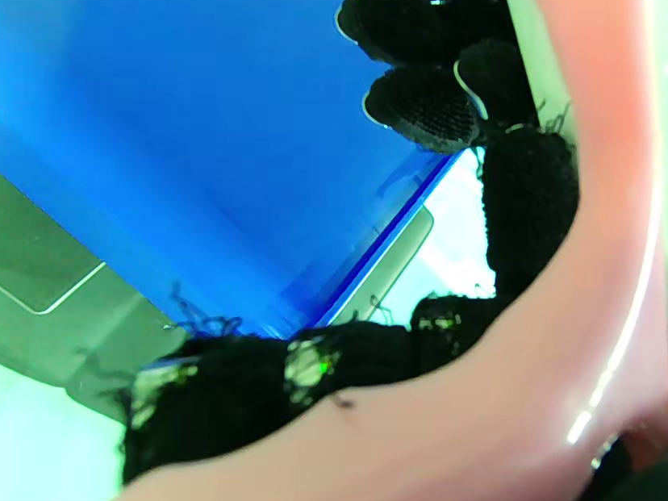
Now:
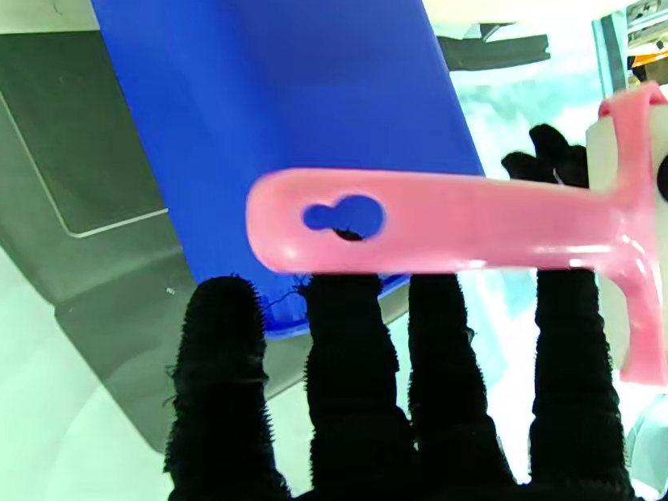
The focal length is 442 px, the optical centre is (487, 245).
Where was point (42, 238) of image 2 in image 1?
[12, 329]
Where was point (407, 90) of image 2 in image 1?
[287, 21]
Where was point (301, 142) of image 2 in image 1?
[174, 150]
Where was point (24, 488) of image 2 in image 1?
out of view
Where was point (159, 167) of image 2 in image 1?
[63, 224]
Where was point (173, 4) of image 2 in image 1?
out of view
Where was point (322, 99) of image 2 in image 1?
[176, 82]
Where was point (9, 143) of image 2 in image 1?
out of view
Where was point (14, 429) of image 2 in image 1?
out of view
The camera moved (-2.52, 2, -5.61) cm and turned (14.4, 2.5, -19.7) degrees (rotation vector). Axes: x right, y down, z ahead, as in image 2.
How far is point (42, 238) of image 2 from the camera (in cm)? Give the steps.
In image 1: (12, 329)
Lens distortion: too large to triangulate
Depth ≈ 37.5 cm
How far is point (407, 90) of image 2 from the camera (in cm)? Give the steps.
In image 1: (287, 21)
Lens distortion: small
Corrected for the turn = (287, 21) rotated by (-14.4, -2.5, 19.7) degrees = (348, 92)
Shift in x = 348 − 407 = -59 px
Pixels from centre = 348 − 487 = -139 px
Depth = (focal length × move right − pixels from centre × move ahead) ÷ shift = (442 × (-2.52) − (-139) × (-5.61)) ÷ (-59) = (-1113.84 − 779.79) ÷ (-59) = -1893.63 ÷ (-59) = 32.1 cm
